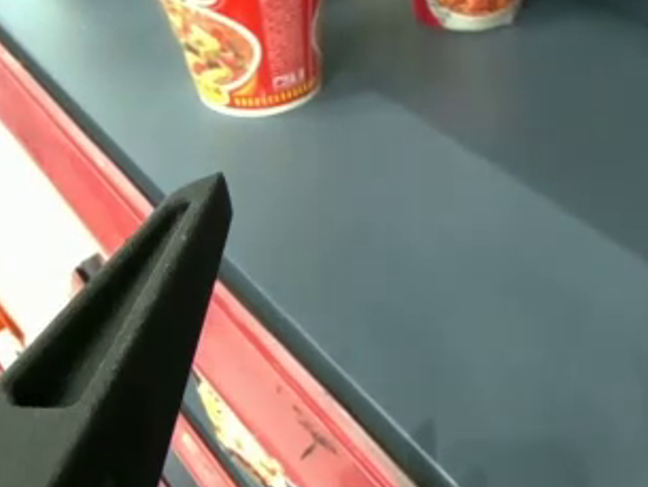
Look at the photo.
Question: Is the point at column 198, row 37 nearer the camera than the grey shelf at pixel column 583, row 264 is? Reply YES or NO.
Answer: NO.

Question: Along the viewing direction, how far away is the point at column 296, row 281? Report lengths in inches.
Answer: 11.6 in.

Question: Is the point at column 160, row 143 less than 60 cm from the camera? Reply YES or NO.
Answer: YES.

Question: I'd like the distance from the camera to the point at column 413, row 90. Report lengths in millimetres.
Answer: 380 mm.

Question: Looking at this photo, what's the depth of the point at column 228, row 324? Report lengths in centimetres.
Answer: 30.0 cm.

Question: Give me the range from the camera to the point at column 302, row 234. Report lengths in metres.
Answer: 0.314 m.

